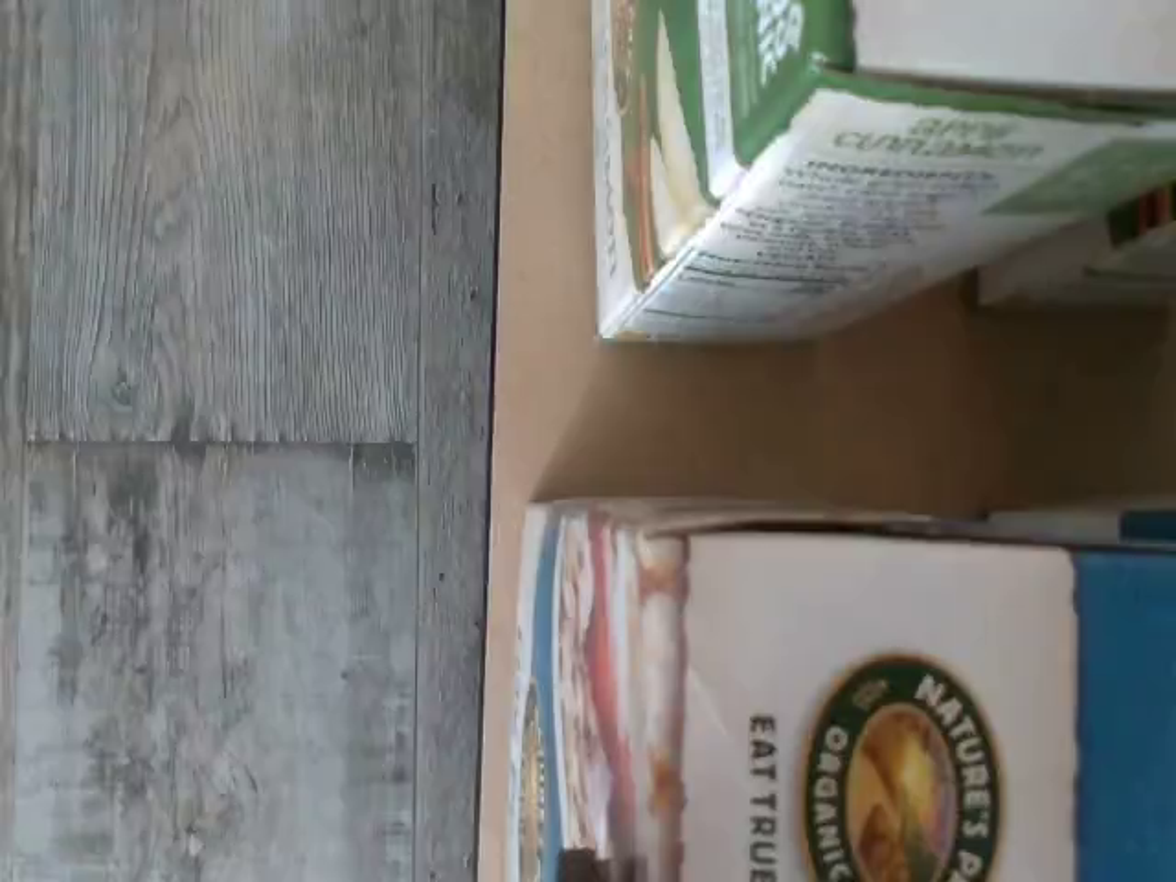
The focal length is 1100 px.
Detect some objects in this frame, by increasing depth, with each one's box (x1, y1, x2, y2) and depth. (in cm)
- white and blue box: [505, 503, 1176, 882]; 11.1 cm
- green and white box: [594, 0, 1176, 340]; 14.7 cm

